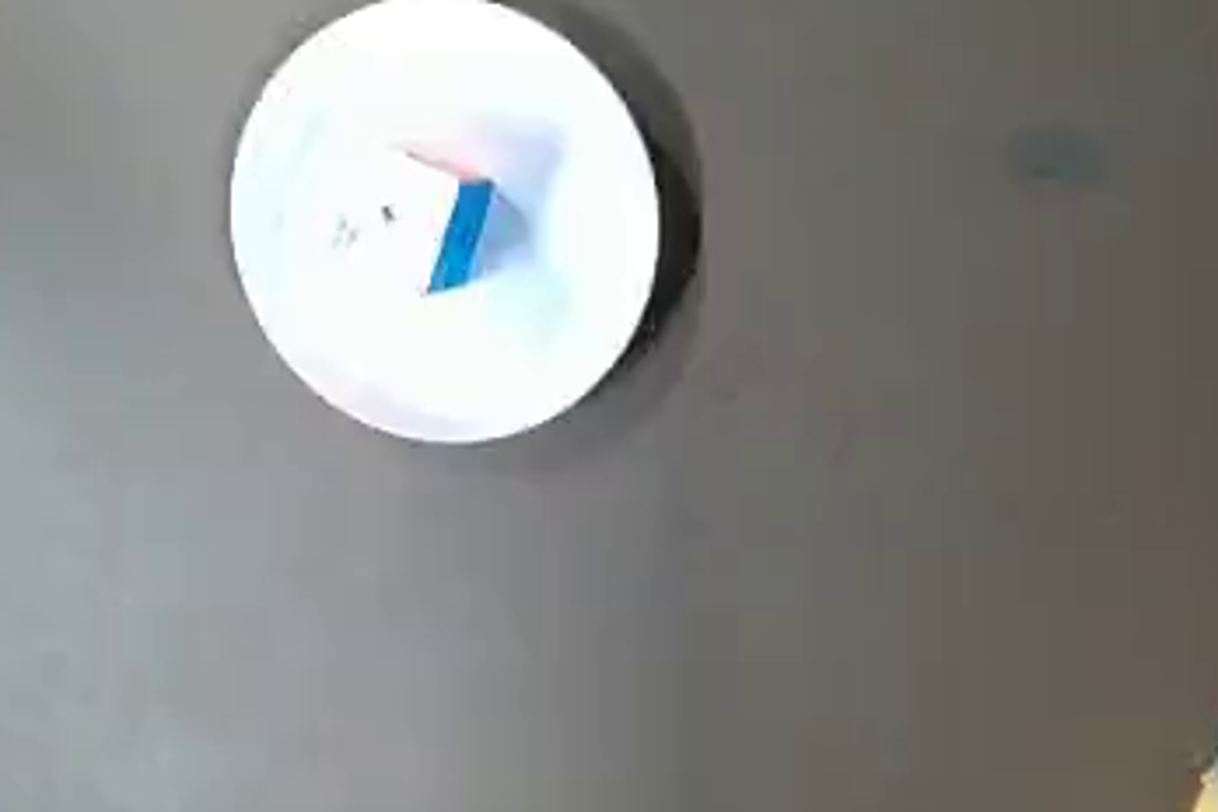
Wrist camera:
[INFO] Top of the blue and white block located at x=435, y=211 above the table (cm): 5
